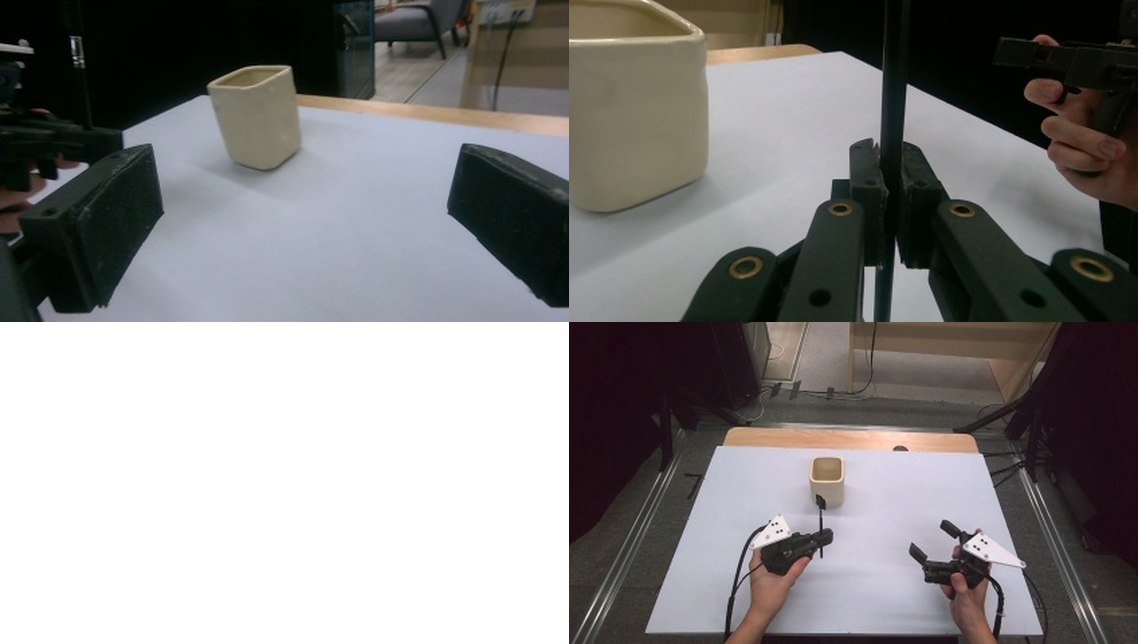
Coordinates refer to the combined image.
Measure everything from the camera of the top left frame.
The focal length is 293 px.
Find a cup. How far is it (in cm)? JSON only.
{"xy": [259, 123], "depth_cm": 32.0}
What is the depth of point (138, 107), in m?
1.14
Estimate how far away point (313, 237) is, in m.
0.26
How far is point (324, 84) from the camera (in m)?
1.63
